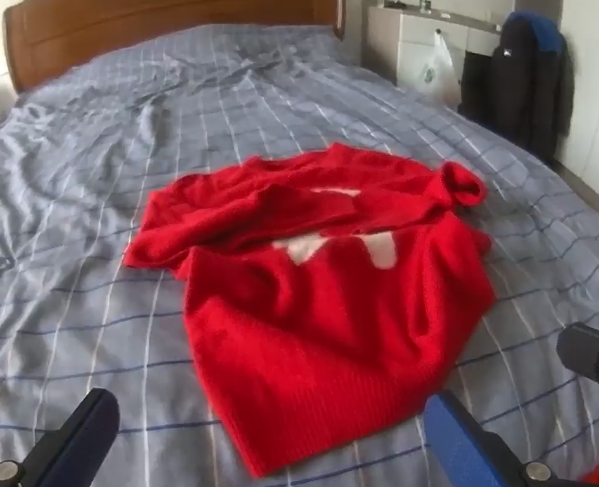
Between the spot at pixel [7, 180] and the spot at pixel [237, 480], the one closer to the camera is the spot at pixel [237, 480].
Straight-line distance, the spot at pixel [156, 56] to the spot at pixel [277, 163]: 115.0 cm.
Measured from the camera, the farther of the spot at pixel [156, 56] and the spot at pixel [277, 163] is the spot at pixel [156, 56].
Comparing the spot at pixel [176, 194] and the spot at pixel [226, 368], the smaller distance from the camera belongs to the spot at pixel [226, 368].
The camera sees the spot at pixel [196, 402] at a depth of 23.5 cm.
